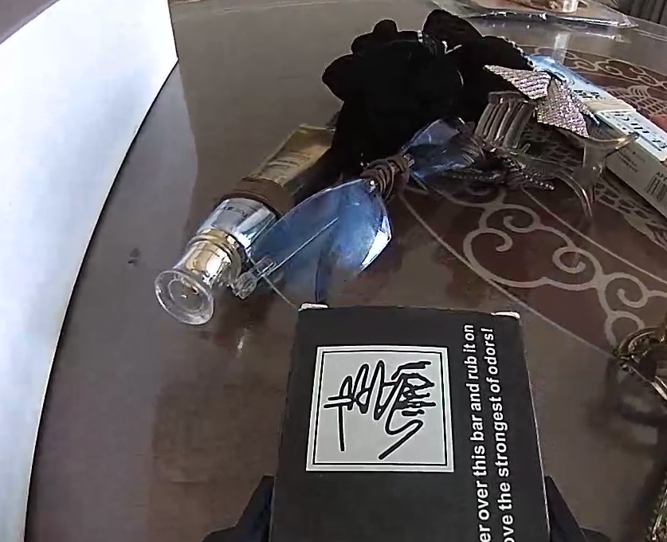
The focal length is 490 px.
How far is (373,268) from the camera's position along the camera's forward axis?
0.590 feet

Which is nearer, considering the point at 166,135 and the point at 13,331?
the point at 13,331

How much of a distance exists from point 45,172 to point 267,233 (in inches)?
3.68

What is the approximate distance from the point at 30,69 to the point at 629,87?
37.5 centimetres

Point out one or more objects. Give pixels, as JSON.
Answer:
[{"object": "clear bottle", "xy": [215, 265]}]

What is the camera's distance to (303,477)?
0.092m

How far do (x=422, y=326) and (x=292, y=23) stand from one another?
0.364 meters

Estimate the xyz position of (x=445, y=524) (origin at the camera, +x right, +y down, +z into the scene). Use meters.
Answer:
(0.021, 0.048, 0.082)

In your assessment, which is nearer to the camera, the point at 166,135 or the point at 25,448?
the point at 25,448

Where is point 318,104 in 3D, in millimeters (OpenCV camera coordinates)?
(-11, -96, 271)

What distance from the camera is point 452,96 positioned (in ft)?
0.661

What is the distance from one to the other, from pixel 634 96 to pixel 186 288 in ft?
1.094

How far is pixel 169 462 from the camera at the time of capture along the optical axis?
132 millimetres

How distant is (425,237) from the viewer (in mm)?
190

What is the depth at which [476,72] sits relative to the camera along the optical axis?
0.214 metres

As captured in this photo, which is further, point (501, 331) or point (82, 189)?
point (82, 189)

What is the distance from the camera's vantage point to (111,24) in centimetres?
22.0

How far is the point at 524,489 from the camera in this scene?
0.085 metres
